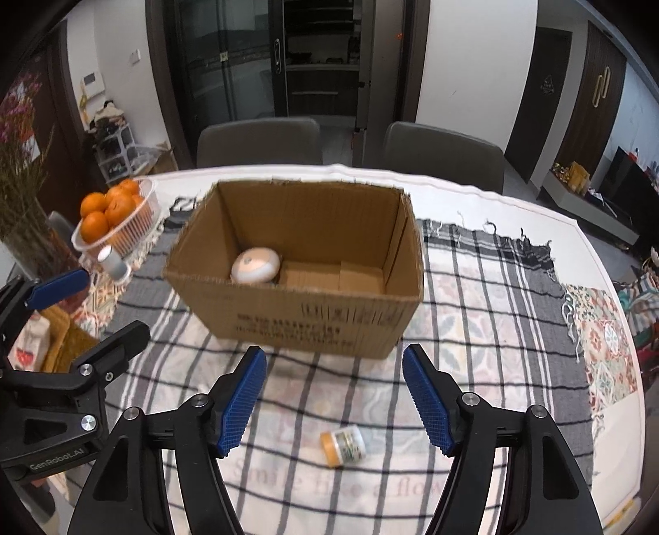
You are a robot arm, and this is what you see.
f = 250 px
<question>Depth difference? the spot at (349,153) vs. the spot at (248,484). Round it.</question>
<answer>about 192 cm</answer>
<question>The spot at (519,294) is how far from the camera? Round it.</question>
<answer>about 37 cm</answer>
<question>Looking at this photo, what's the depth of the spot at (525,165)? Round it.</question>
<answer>about 212 cm</answer>
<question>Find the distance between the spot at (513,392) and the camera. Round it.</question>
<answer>about 27 cm</answer>
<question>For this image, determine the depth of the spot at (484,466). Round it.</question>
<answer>about 5 cm</answer>
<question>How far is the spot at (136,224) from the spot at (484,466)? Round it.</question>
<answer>about 60 cm</answer>
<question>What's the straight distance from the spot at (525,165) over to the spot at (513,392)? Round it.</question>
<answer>about 315 cm</answer>
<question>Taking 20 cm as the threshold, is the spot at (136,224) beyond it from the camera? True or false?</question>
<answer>true</answer>
